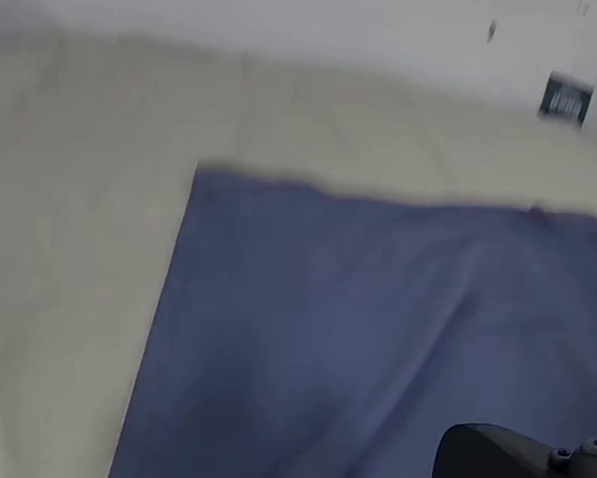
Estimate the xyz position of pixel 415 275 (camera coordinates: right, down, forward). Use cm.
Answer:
(11.9, 3.7, 42.1)

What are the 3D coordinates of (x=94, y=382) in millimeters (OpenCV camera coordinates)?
(-142, 105, 265)

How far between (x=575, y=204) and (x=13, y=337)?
799mm

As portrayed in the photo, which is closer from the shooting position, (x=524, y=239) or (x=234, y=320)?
(x=234, y=320)

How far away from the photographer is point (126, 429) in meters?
0.246

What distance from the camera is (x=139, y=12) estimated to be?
0.989 m

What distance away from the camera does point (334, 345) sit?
0.338 m

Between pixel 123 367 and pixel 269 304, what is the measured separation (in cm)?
13.3

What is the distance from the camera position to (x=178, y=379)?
28.6 centimetres

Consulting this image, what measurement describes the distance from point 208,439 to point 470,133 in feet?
2.456

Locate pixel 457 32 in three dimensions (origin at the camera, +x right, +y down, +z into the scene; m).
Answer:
(0.448, -0.540, 1.009)

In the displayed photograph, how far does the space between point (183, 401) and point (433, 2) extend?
3.594 feet

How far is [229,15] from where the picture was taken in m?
1.000

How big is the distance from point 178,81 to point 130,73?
106 millimetres

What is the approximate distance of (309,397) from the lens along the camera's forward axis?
0.978ft

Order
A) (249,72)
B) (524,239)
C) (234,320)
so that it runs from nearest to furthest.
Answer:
(234,320) → (524,239) → (249,72)

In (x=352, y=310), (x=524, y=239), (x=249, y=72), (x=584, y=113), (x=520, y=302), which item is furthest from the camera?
(x=584, y=113)

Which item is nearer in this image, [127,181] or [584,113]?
[127,181]

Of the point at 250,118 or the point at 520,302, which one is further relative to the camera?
the point at 250,118

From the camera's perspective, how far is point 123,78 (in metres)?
0.714

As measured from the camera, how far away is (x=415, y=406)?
0.308m

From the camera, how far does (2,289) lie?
0.984 ft

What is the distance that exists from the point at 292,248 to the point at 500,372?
0.230 meters
